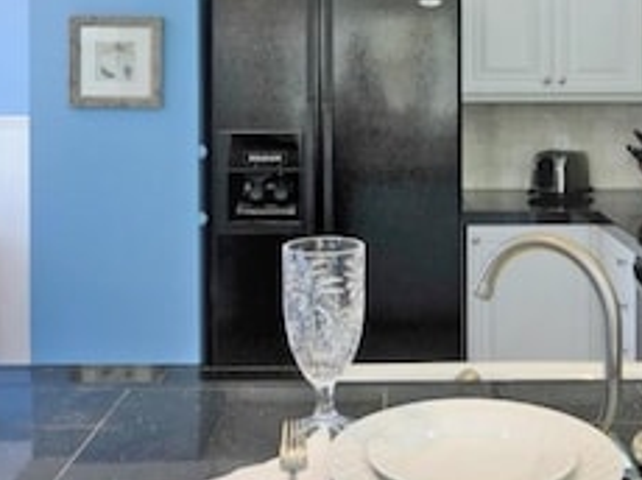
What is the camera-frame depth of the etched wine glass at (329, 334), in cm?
95.9
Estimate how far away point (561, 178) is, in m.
3.945
